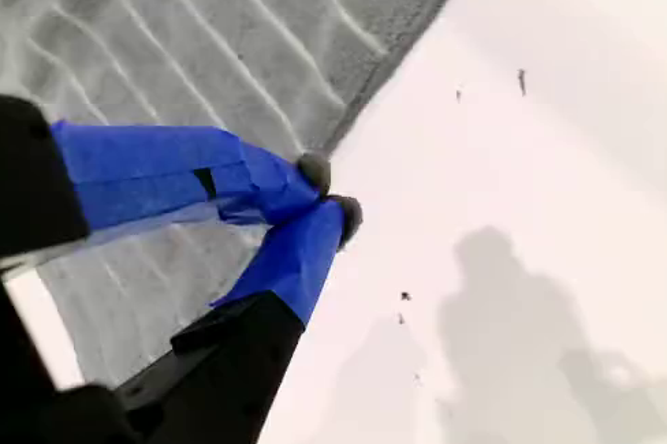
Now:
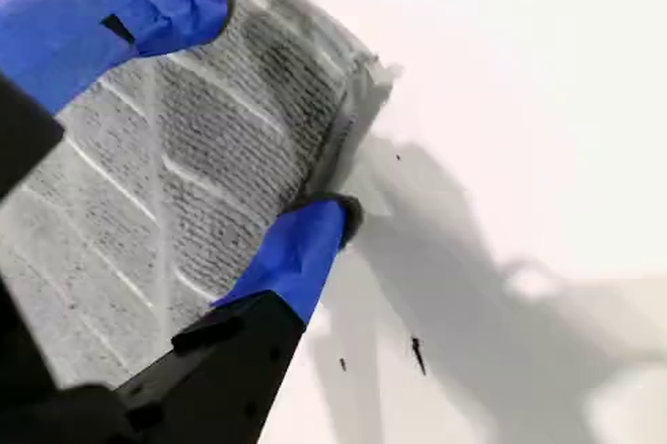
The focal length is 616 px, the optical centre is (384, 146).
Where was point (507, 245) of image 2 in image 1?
out of view
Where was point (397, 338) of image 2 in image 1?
[503, 81]
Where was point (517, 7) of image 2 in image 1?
out of view
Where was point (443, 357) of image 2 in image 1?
[538, 91]
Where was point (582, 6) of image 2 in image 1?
out of view
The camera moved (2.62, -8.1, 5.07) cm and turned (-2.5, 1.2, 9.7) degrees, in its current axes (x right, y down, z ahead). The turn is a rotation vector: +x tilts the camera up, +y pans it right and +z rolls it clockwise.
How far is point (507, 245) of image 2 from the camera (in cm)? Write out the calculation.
Match in image 1: out of view, so can't triangulate
Estimated depth ~ 12.7 cm
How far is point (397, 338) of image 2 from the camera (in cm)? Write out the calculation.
Match in image 1: (503, 81)
Lens distortion: small
Without the rotation = (503, 81) rotated by (2.5, -1.2, -9.7) degrees = (475, 36)
Parallax in y = 36 - 338 = -302 px
Pixels from centre = 36 - 146 = -110 px
Depth = (focal length * move down - pixels from centre * move ahead) / parallax = (616 * (-8.1) - (-110) * 5.07) / (-302) = (-4989.6 - (-557.7)) / (-302) = -4431.9 / (-302) = 14.7 cm
